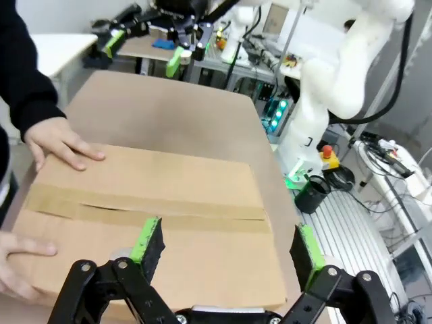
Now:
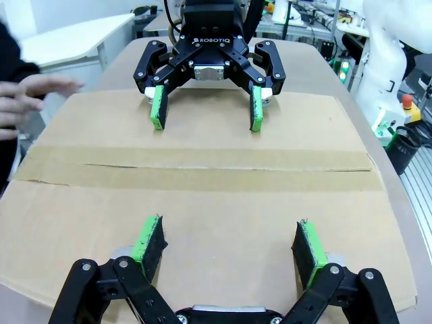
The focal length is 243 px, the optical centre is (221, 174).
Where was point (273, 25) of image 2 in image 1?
[221, 64]
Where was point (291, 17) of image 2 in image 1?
[238, 57]
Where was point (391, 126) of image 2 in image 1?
[308, 173]
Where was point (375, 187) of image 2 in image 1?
[265, 232]
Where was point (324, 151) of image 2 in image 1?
[235, 207]
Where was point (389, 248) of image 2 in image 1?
[269, 269]
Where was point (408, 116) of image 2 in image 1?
[326, 164]
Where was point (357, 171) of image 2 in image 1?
[254, 221]
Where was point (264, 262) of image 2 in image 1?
[194, 271]
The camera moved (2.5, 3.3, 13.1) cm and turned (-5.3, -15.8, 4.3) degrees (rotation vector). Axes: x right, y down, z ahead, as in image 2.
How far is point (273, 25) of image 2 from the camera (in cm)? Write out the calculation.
In image 1: (221, 64)
Lens distortion: too large to triangulate
Depth by eye ≈ 154.9 cm
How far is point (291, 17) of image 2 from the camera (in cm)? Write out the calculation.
In image 1: (238, 57)
Lens distortion: too large to triangulate
Depth by eye ≈ 158.5 cm
